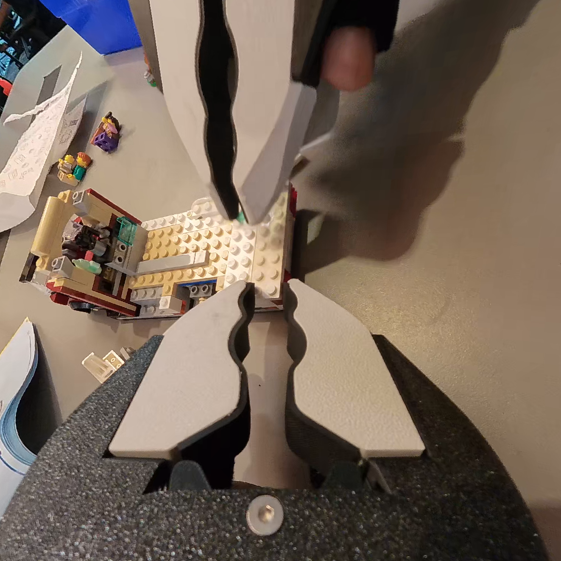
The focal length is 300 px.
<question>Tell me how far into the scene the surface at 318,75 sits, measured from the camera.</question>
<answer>108 mm</answer>
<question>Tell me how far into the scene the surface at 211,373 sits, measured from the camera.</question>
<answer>78 mm</answer>
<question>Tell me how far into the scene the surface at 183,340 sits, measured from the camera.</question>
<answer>89 mm</answer>
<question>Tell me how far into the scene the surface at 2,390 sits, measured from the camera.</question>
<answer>239 mm</answer>
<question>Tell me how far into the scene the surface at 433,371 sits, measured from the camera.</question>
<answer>122 mm</answer>
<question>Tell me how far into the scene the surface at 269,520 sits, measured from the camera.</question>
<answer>49 mm</answer>
